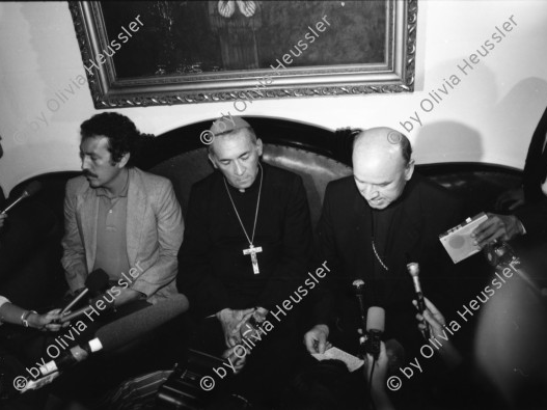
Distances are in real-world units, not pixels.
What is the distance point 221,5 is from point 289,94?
0.81 m

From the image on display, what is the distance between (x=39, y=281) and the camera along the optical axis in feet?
10.00

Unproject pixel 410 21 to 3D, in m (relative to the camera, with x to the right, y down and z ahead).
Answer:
(0.96, -1.28, 2.77)

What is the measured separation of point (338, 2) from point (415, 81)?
2.66ft

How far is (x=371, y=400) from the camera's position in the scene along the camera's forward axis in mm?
1830

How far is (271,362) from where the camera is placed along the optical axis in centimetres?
242

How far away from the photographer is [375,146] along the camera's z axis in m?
2.12

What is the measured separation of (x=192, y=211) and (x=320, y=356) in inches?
51.7

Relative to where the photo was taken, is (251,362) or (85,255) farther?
(85,255)

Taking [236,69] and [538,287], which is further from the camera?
[236,69]

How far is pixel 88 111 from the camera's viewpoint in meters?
3.33

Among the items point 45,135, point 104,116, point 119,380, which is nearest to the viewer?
point 119,380

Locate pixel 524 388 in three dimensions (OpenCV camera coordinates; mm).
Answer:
(1225, 896, 1942)

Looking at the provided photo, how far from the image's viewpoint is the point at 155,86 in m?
3.17

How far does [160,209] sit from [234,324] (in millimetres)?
989

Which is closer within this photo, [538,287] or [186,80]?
[538,287]

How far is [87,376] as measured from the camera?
2.38 metres

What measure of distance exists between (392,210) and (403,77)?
1.08 metres

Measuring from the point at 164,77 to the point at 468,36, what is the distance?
2294mm

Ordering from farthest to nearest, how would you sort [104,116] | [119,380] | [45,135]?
[45,135] > [104,116] > [119,380]

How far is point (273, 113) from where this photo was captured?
3207 millimetres

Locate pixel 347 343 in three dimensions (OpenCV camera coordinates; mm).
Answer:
(467, 876, 2507)

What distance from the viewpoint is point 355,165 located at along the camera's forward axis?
7.11 ft
